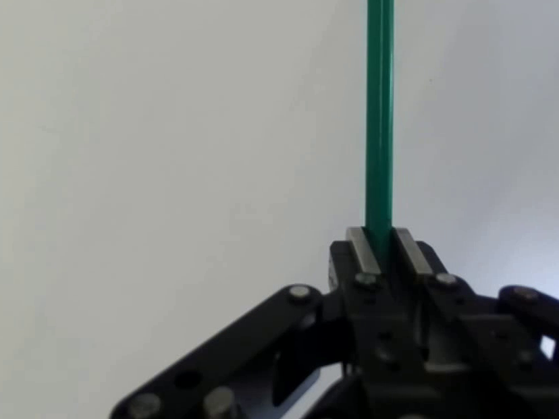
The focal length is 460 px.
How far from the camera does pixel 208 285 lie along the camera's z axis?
35.6 centimetres

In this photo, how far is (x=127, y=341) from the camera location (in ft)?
1.12

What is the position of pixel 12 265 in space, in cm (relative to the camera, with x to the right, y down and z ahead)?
(-16.5, 3.5, 29.0)

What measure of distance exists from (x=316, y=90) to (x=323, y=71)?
0.048 feet

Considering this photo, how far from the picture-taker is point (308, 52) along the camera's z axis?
0.33m

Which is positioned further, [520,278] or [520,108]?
[520,278]

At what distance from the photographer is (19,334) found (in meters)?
0.31

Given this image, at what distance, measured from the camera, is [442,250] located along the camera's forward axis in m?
0.46

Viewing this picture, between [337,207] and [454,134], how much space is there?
0.13 meters

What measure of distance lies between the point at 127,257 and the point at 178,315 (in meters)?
0.06

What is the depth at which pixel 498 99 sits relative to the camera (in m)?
0.43

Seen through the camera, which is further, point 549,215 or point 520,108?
point 549,215

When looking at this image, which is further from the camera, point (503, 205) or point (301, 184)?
point (503, 205)

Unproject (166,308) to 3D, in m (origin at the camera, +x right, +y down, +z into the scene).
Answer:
(-0.084, 0.074, 0.347)

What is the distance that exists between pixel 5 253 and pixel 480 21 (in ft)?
1.33

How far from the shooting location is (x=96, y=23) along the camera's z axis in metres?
0.27

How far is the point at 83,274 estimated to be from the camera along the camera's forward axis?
31.1 cm
